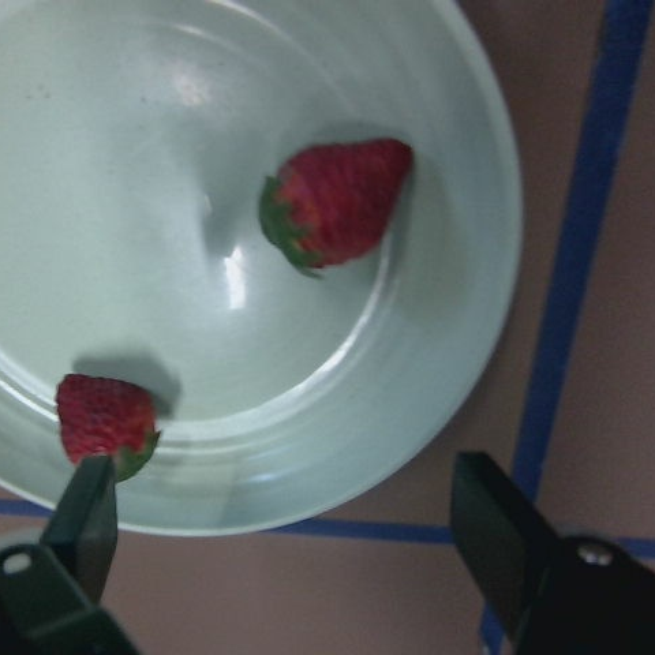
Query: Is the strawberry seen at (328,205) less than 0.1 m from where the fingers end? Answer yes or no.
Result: yes
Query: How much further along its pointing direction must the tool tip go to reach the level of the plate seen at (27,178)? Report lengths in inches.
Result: I'd say 1.3 in.
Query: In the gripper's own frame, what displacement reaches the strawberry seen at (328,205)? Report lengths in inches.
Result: Move the gripper 0.4 in right, 2.6 in up and 0.5 in forward.
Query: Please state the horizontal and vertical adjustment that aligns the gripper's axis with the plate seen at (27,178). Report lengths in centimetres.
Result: To line the gripper up with the plate seen at (27,178) in its own frame, it should move 7.1 cm left and 7.4 cm up.
